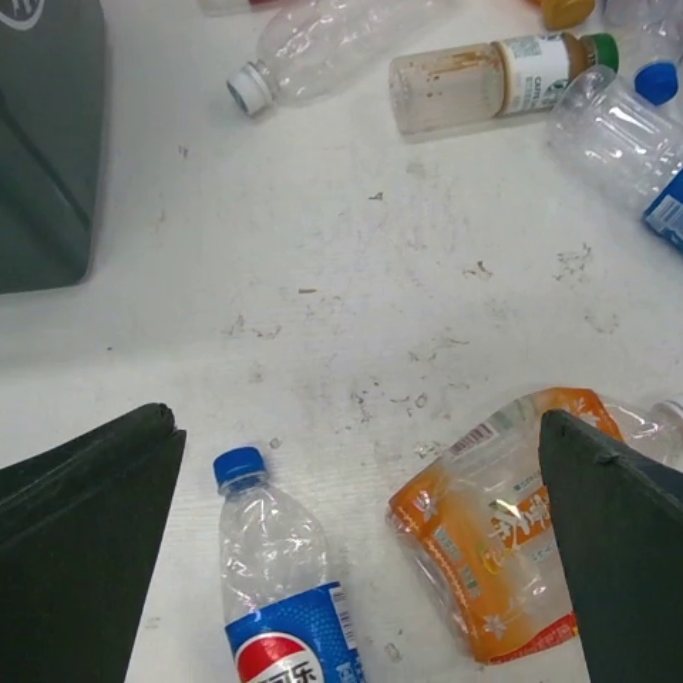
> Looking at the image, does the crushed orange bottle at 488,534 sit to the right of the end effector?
yes
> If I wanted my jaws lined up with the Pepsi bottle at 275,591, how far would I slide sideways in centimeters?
5.0 centimetres to the left
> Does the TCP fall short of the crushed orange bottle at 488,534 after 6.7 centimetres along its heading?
no
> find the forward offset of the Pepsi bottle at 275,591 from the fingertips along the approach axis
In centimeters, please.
2.6 centimetres
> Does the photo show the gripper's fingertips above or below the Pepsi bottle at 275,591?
above
